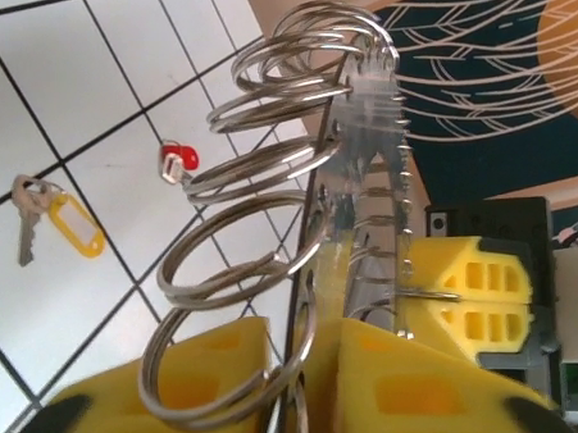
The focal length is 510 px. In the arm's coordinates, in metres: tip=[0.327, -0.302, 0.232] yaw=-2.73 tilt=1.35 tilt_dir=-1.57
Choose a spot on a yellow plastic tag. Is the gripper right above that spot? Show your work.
Yellow plastic tag: pixel (59, 222)
Going straight down, the gripper lands: left of the picture
Error right in the picture ~ 0.081 m
Error up in the picture ~ 0.126 m
Picture right, in the arm's axes = (cos(yaw), sin(yaw)) = (cos(-2.73), sin(-2.73)) = (-0.916, -0.400)
Picture up, in the arm's axes = (-sin(yaw), cos(yaw)) = (0.400, -0.916)
Move = error right * picture right + error up * picture up = 0.081 * (-0.916, -0.400) + 0.126 * (0.400, -0.916) = (-0.024, -0.148) m
New position = tip + move = (0.327, -0.302) + (-0.024, -0.148) = (0.303, -0.450) m
Distance to move = sqrt((-0.024)**2 + (-0.148)**2) = 0.150 m
Lined up (within 0.02 m)? 0.150 >= 0.02, so no
